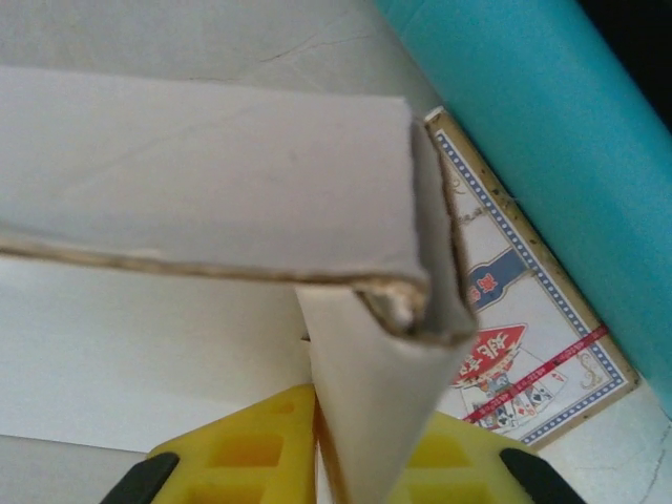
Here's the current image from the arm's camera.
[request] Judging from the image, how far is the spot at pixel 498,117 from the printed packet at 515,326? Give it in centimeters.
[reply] They're about 5.2 cm apart.
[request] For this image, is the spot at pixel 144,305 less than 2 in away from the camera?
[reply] no
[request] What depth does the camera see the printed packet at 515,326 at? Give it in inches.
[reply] 4.1 in, roughly.
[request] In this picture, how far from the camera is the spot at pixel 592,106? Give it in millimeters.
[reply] I'd estimate 82 mm.
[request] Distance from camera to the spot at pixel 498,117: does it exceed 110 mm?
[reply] no
